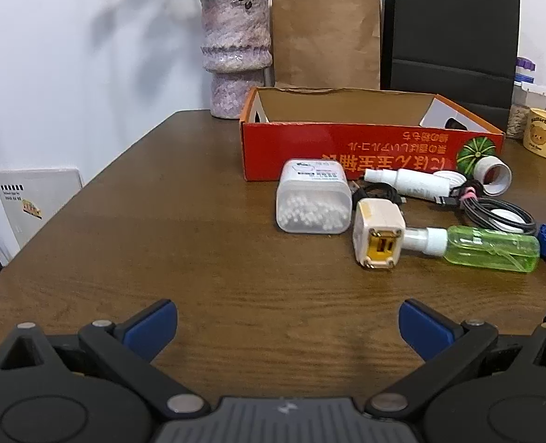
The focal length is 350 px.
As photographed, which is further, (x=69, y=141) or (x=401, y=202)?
(x=69, y=141)

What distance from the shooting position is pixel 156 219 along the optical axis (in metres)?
0.337

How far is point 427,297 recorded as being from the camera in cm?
23.5

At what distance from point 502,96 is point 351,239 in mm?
502

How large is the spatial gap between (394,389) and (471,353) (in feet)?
0.090

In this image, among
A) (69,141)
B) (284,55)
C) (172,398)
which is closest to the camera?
(172,398)

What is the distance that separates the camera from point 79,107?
30.42 inches

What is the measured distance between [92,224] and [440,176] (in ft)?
1.231

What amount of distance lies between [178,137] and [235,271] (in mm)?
364

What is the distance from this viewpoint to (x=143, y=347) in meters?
0.109

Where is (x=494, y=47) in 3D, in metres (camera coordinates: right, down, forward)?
(0.404, -0.321, 0.487)

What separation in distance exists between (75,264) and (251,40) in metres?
0.472

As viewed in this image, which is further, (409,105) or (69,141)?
(69,141)

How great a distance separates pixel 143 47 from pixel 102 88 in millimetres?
156

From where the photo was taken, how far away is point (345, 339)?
209 mm

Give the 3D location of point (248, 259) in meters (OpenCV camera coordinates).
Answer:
(-0.020, 0.031, 0.283)

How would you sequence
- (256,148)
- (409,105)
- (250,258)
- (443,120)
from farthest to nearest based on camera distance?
(409,105) → (443,120) → (256,148) → (250,258)

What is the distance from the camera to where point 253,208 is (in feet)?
1.153

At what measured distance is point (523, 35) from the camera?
0.546m

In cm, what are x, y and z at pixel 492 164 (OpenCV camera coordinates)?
(25.9, -6.7, 34.9)

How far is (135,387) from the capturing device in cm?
6.4

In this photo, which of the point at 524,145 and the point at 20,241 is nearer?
the point at 524,145

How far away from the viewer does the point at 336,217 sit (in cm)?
29.9
